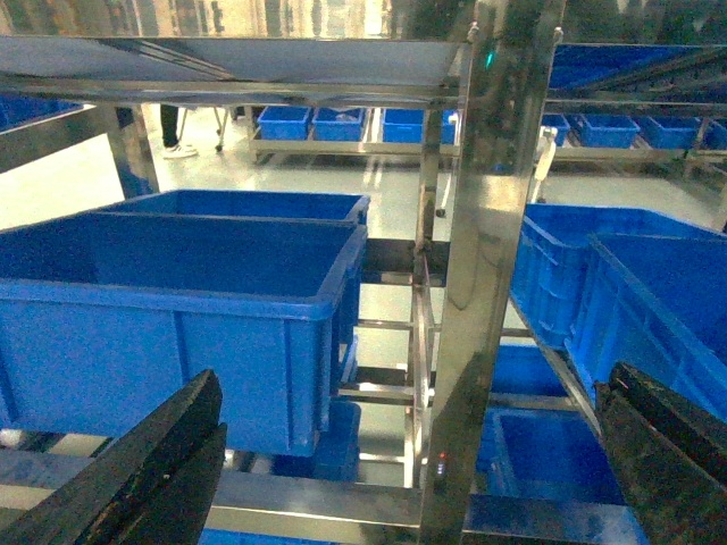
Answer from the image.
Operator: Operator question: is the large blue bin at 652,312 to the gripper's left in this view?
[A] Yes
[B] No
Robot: B
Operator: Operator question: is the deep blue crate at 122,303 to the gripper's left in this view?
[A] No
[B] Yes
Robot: B
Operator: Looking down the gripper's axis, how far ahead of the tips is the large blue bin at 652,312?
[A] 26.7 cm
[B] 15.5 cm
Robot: A
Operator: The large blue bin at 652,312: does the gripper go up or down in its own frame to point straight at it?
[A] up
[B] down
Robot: B
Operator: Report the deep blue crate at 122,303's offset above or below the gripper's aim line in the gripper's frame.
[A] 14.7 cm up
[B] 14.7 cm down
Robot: B
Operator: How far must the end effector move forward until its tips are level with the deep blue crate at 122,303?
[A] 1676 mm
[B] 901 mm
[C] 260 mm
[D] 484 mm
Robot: C
